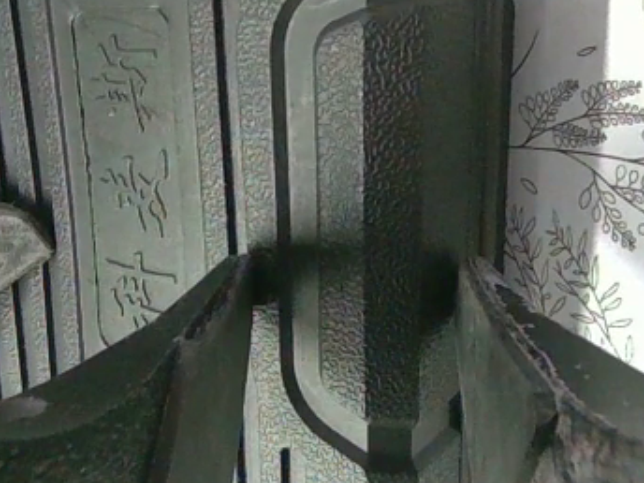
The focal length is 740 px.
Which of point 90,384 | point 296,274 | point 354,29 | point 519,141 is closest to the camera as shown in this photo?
point 90,384

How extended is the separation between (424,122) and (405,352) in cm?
4.1

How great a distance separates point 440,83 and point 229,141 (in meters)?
0.044

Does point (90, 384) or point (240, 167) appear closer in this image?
point (90, 384)

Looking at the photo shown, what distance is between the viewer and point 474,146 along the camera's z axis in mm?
136

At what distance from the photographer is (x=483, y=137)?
0.458 ft

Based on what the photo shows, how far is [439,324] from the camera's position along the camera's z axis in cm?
13.7

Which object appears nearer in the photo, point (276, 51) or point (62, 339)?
point (276, 51)

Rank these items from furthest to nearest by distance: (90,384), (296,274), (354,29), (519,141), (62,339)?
(62,339), (519,141), (296,274), (354,29), (90,384)

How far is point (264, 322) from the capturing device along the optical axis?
14.9cm

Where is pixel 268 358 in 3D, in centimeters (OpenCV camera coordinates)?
(-1.1, 2.3, 15.0)

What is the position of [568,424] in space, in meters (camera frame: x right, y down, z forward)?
(0.022, 0.016, 0.066)

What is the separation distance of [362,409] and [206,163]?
56 mm

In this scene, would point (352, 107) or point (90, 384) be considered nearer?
point (90, 384)

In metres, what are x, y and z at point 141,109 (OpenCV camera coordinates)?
(-0.038, -0.028, 0.156)

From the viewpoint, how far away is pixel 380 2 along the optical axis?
11.4 cm

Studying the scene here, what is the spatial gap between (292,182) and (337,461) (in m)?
0.054

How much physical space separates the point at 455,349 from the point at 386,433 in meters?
0.022

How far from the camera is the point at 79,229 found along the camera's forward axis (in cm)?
17.7

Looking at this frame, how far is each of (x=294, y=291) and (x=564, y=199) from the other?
68 mm

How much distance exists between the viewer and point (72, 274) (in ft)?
0.608

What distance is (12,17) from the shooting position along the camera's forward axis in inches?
6.61

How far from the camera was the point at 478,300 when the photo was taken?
0.113m
